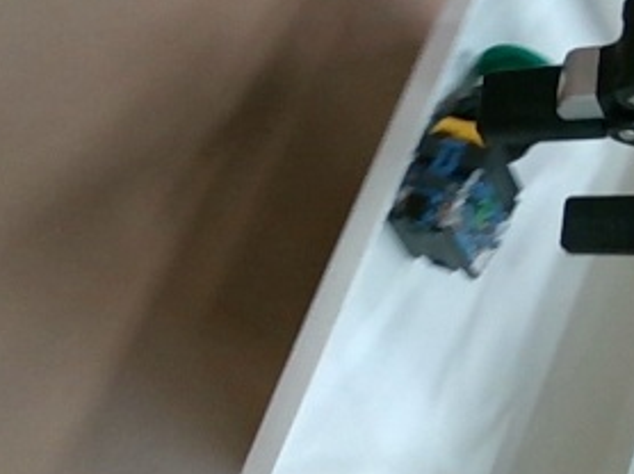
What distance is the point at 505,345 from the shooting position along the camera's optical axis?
40.9 cm

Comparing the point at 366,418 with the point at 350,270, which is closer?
the point at 350,270

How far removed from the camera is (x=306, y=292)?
40.9cm

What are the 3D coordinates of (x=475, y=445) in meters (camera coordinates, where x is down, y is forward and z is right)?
(0.094, 0.401, 0.072)

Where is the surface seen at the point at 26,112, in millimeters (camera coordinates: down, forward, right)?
(-38, 271, -89)

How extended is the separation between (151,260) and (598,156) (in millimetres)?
231

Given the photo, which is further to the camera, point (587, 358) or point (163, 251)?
point (587, 358)

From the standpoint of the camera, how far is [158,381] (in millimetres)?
345

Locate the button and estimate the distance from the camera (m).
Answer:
(461, 194), 0.298 m

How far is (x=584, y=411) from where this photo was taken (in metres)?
0.396

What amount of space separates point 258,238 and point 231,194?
0.028m

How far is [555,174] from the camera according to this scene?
41.5 cm

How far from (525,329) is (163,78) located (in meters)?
0.211

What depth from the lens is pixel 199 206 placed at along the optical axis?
0.340 metres

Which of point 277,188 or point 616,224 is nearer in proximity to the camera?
point 616,224

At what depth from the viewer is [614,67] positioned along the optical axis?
0.249 m

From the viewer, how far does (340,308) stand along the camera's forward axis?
270mm

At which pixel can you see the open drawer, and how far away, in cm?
(407, 431), 36.6 cm

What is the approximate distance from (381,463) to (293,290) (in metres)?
0.088
